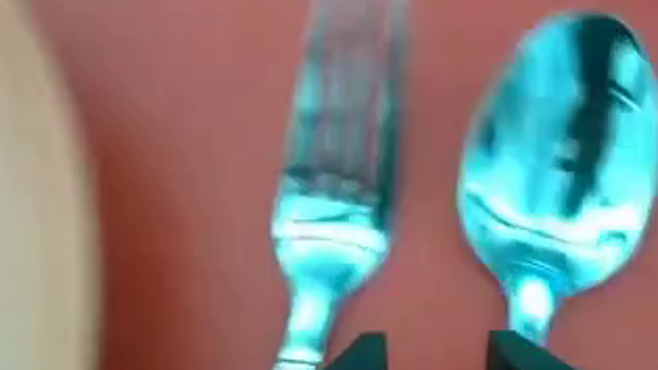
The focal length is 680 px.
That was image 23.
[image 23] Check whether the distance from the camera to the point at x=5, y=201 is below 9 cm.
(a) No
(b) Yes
a
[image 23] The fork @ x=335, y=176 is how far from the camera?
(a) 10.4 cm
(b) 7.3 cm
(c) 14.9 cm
c
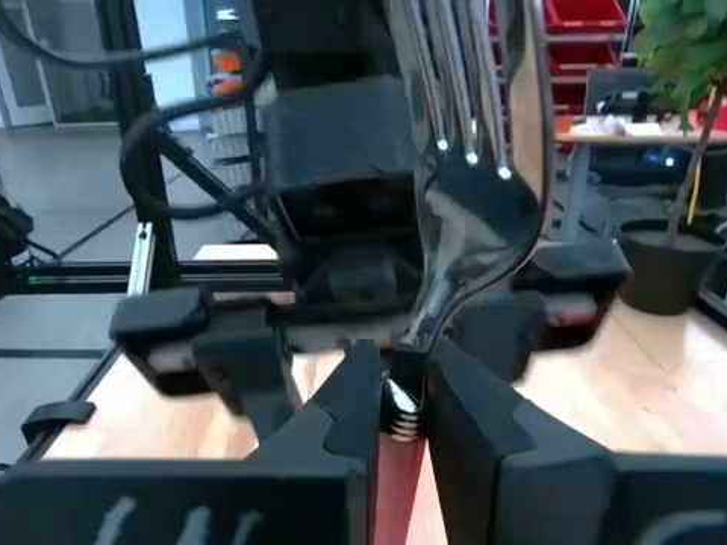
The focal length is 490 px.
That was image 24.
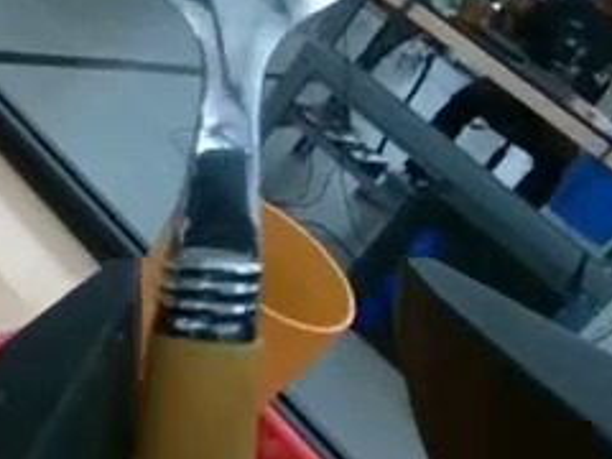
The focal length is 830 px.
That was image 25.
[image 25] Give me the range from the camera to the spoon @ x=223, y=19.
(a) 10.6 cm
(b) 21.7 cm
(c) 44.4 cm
a
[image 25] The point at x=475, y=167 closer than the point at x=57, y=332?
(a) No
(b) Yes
a
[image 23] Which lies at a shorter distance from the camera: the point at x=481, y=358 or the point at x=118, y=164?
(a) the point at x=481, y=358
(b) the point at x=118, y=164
a
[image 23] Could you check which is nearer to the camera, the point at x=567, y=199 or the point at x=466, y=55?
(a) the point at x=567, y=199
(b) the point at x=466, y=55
a
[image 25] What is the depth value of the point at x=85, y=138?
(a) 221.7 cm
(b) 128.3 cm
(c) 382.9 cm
a
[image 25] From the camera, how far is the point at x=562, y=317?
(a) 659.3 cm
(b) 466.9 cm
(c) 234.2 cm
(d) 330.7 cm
c
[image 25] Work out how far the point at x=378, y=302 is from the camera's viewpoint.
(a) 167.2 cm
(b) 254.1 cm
b
